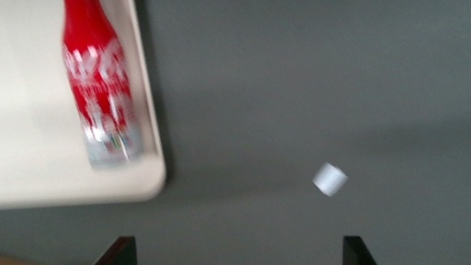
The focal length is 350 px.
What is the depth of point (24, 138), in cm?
38.1
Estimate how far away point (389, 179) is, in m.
0.370
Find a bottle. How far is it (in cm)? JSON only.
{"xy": [96, 85], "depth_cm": 31.4}
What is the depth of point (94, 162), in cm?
34.3
